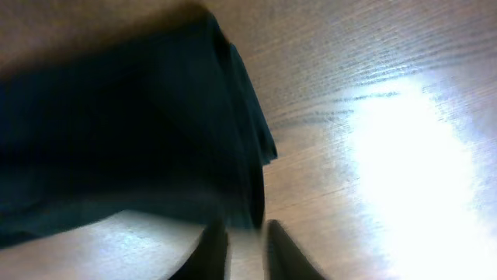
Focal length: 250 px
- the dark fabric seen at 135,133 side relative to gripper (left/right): left
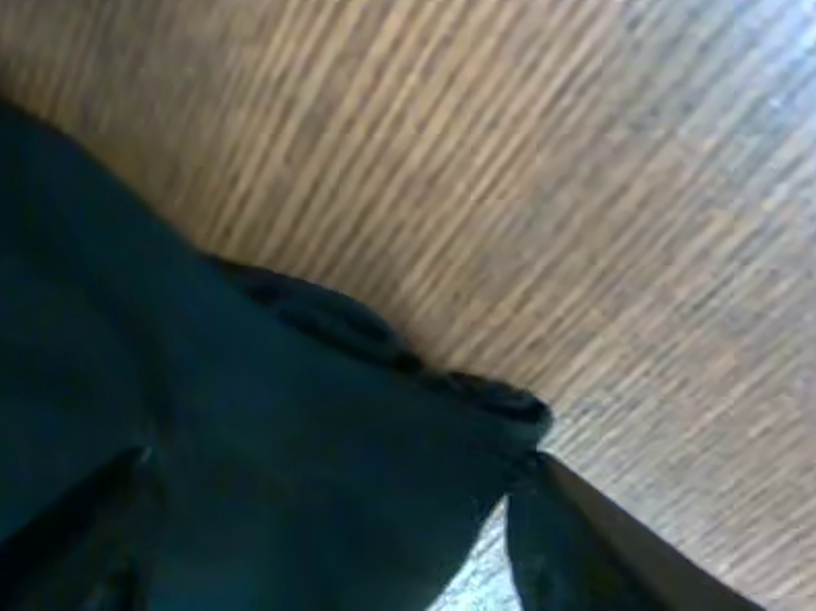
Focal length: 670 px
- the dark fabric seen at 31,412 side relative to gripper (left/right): left
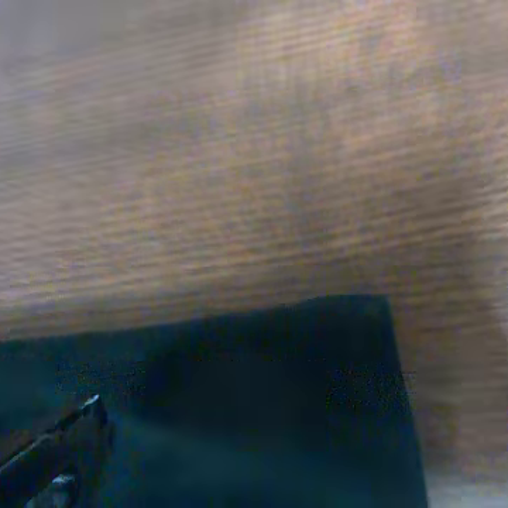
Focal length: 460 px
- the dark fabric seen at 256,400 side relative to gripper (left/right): left
